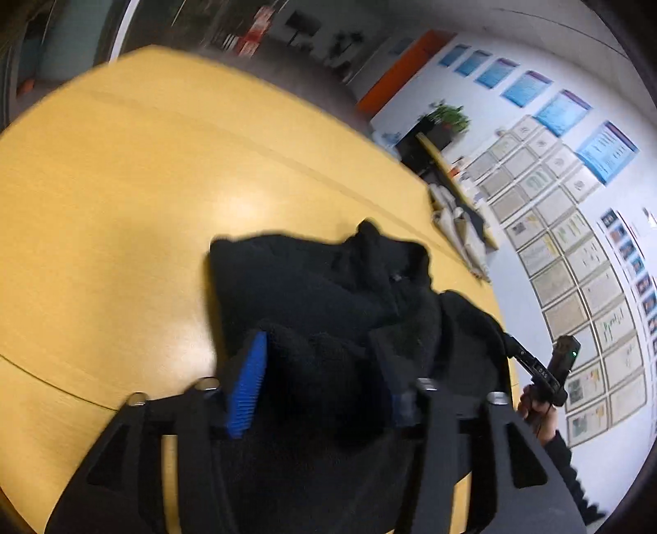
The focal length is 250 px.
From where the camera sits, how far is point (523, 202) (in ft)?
5.05

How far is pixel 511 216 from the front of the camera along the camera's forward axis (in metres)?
1.63

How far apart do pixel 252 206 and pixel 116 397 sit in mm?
232

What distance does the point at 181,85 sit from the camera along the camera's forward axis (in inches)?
12.39

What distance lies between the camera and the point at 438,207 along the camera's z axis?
2.361 ft

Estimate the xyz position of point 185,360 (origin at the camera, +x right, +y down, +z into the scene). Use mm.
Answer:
(-95, 63, 159)

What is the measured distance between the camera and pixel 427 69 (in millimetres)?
3216

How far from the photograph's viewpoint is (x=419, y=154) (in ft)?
8.02

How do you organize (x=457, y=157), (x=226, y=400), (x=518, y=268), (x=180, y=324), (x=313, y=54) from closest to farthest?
1. (x=226, y=400)
2. (x=180, y=324)
3. (x=518, y=268)
4. (x=457, y=157)
5. (x=313, y=54)

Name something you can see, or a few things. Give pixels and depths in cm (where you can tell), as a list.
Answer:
- black fleece jacket [328, 283]
- yellow table [123, 205]: 17.7 cm

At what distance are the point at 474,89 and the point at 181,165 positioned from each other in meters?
3.79

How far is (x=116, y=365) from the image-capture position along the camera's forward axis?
0.408 feet

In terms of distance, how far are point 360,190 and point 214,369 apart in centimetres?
39.8

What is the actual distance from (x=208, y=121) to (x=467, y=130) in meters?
3.12

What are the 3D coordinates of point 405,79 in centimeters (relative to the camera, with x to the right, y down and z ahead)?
(170.7, -373.5, 367.2)

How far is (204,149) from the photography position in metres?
0.27

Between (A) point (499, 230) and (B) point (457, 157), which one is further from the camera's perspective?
(B) point (457, 157)

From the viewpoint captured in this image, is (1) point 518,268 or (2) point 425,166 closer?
(1) point 518,268
